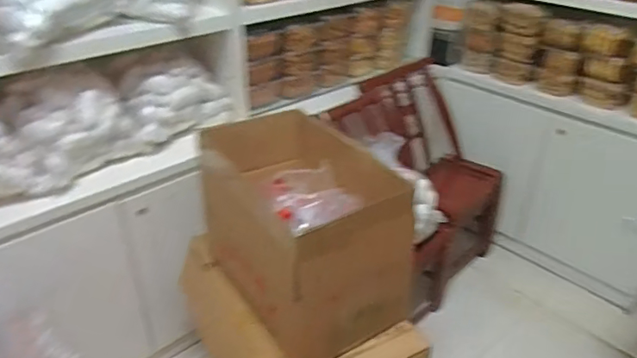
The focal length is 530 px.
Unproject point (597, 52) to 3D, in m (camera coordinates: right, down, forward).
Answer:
(0.876, -0.397, 1.650)

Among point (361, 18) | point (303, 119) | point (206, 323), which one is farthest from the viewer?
point (361, 18)

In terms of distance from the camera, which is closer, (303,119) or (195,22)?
(303,119)

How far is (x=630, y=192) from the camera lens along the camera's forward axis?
1676 millimetres

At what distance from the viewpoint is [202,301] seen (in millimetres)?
1342

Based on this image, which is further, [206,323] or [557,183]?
[557,183]

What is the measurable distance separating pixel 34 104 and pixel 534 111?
5.067ft

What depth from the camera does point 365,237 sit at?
931 mm

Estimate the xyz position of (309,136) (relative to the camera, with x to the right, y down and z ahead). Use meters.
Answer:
(-0.021, -0.096, 1.196)

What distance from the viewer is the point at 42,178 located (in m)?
1.206

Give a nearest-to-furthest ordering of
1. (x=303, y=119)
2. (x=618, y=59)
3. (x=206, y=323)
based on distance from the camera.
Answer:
(x=303, y=119)
(x=206, y=323)
(x=618, y=59)

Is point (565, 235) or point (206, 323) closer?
point (206, 323)

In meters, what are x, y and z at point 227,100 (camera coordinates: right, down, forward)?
(-0.263, -0.228, 1.536)

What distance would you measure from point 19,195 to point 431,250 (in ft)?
3.794

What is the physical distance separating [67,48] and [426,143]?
124.4 cm

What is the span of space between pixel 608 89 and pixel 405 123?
2.116ft

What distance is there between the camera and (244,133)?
1183 millimetres

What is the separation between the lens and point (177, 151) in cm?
144.8

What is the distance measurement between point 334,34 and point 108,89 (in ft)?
2.504

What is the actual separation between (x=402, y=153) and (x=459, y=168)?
0.331m

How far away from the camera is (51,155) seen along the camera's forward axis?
121.2 cm

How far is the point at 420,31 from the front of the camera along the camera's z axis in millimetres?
2027

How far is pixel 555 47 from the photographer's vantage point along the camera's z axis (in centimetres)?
173.5
